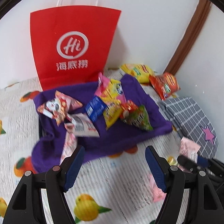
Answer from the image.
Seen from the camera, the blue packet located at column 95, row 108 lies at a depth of 0.261 meters.
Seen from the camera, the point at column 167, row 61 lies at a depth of 0.558 meters.
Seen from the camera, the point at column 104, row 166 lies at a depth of 0.210 meters.
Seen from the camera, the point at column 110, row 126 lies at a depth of 0.273 meters.
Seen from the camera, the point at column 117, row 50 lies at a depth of 0.417 meters.
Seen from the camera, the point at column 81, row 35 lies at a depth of 0.209 meters.
